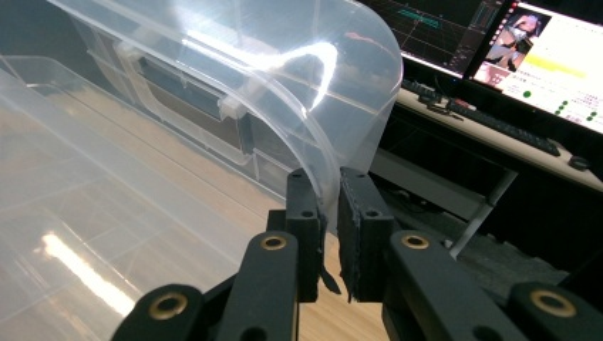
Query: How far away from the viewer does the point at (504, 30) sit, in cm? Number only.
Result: 127.7
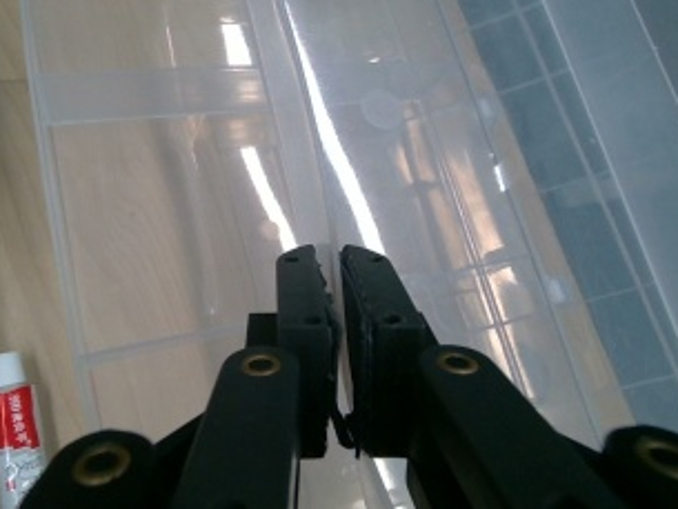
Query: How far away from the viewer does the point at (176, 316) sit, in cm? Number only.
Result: 26.9
